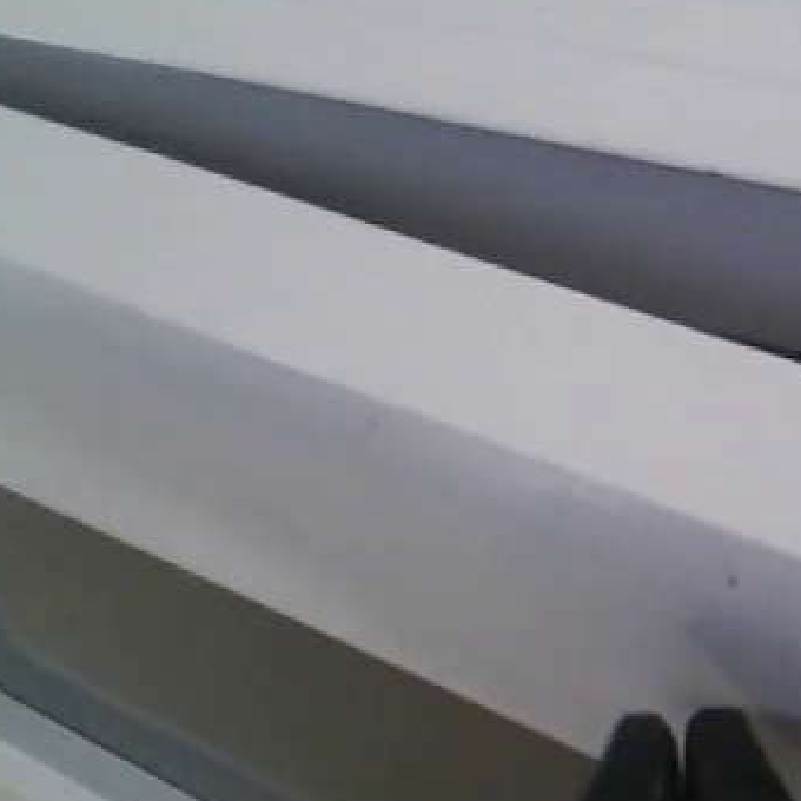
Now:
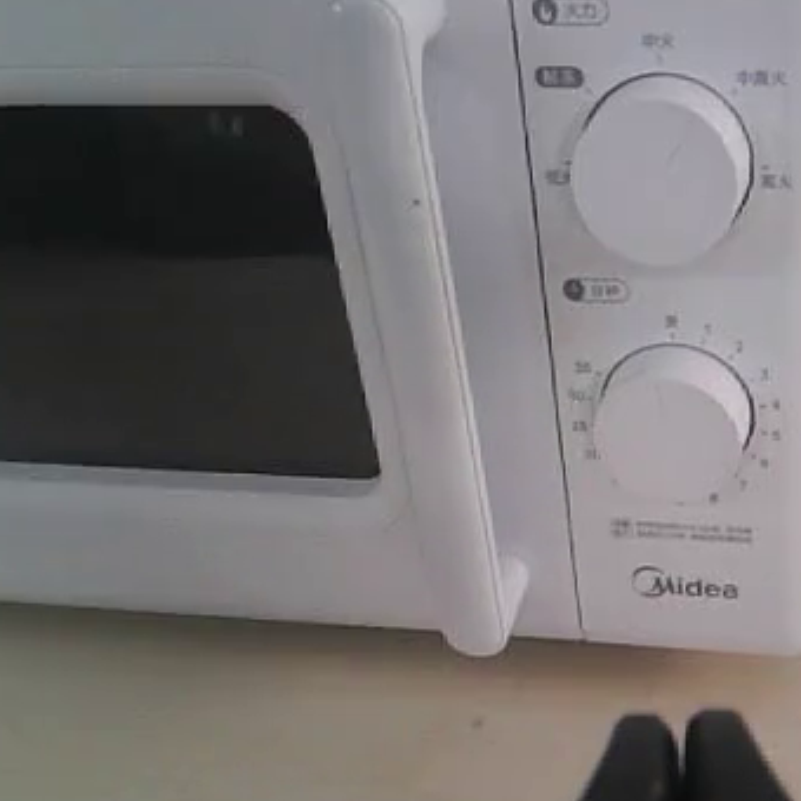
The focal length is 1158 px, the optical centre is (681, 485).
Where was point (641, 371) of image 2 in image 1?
out of view
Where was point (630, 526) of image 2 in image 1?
out of view
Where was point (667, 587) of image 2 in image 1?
out of view
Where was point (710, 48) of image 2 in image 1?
out of view
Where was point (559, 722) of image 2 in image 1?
out of view
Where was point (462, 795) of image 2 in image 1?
out of view
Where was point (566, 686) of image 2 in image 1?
out of view
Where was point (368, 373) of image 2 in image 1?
out of view
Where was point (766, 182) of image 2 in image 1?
out of view
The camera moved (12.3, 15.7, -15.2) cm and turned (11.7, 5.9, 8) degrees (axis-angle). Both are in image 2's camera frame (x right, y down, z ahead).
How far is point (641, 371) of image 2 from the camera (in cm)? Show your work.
Match in image 1: out of view, so can't triangulate
Depth ≈ 33.1 cm
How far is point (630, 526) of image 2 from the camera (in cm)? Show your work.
Match in image 1: out of view, so can't triangulate
Depth ≈ 37.3 cm
